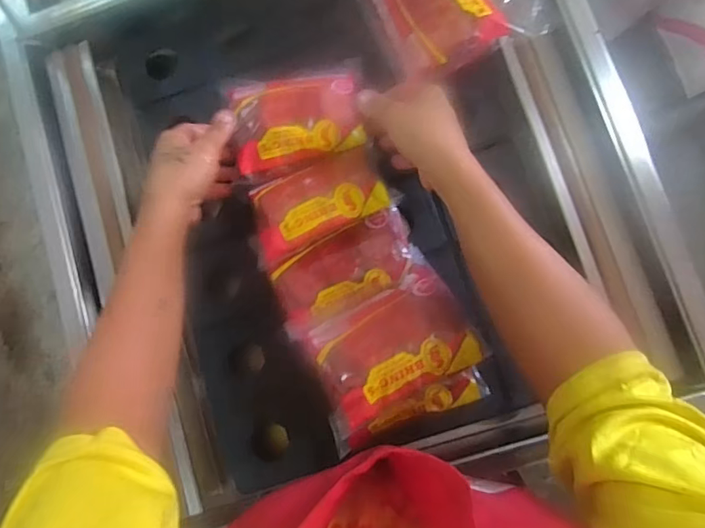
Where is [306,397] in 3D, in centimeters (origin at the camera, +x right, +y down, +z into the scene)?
(-4.6, 13.6, 49.8)

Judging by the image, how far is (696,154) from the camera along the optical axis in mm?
1374

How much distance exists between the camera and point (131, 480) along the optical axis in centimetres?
30.5

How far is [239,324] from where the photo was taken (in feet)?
1.652

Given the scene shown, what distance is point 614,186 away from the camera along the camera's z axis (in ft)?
1.493

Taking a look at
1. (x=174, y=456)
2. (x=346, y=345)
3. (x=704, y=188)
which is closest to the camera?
(x=346, y=345)

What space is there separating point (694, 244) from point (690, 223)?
63 mm

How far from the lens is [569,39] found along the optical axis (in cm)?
46.3

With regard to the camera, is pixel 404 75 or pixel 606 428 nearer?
pixel 606 428

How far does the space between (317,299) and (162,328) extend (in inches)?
5.33

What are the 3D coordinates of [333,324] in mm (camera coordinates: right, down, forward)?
(-17, 53, 435)

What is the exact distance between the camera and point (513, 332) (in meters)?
0.359

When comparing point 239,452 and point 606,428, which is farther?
point 239,452

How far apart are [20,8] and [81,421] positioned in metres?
0.453

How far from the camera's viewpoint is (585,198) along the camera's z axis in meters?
0.470

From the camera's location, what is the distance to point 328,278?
45.3 cm

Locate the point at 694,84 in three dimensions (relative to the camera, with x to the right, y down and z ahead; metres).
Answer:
(0.811, -0.426, 1.191)

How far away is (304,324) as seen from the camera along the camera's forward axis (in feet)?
1.470

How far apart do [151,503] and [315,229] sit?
9.57 inches

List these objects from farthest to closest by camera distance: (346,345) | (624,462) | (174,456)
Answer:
(174,456), (346,345), (624,462)

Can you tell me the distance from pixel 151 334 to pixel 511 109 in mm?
383

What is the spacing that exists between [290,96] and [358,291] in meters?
0.200
